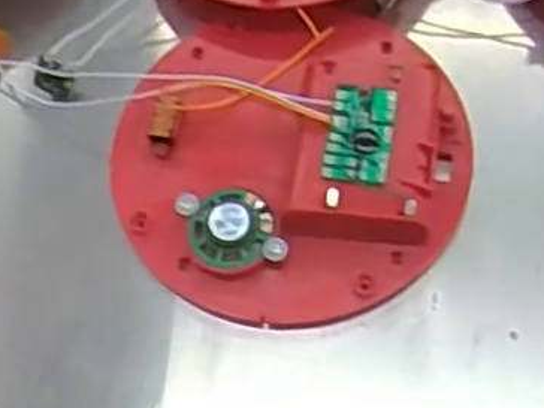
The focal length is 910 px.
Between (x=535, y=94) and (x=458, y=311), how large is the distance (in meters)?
0.092

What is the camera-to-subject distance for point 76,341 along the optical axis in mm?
555

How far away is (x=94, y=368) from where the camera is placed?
55.2 centimetres

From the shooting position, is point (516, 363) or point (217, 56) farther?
point (217, 56)

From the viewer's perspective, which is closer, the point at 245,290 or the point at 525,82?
the point at 245,290

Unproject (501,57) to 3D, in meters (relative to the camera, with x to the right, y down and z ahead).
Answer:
(0.088, -0.056, 0.343)

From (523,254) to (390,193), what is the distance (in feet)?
0.167

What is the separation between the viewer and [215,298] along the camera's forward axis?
0.298 metres

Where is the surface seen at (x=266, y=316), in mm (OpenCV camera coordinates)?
(-2, 37, 296)

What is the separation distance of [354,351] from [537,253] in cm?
6.9

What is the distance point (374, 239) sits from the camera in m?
0.291

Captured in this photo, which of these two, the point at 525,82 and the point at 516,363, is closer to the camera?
the point at 516,363

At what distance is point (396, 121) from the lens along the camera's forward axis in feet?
0.984

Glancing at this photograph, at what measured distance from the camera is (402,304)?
295 mm

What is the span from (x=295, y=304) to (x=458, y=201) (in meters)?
0.068

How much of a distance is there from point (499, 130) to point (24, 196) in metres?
0.315

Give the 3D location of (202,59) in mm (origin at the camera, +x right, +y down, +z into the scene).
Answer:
(-26, -54, 340)

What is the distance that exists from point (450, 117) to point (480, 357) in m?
0.083

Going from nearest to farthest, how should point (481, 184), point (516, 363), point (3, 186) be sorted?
point (516, 363) → point (481, 184) → point (3, 186)

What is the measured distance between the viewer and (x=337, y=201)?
0.289m

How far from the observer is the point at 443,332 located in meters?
0.290

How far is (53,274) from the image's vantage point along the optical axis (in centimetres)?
55.0

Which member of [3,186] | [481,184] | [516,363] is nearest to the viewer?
[516,363]
